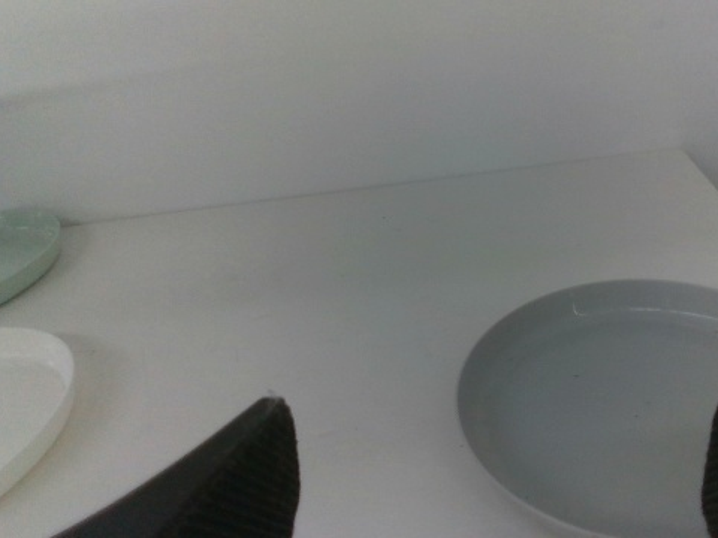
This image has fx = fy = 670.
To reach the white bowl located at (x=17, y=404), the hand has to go left.
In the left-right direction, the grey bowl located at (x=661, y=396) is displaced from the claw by 9.8 cm to the right.
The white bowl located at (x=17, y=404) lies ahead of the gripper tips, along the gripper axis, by 24.8 cm.
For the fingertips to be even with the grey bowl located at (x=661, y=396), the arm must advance 21.3 cm.
